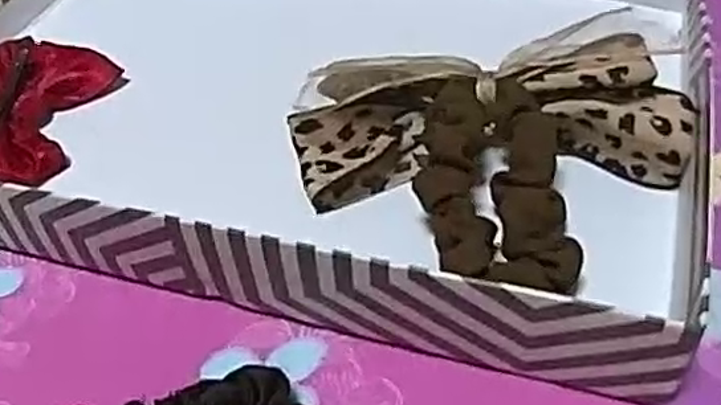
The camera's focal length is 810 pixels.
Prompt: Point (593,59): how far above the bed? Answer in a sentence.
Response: Its height is 1.4 in.

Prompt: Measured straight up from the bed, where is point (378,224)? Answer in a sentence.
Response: Its height is 0.0 in.

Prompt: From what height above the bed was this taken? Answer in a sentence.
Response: The camera is at 7.4 in.

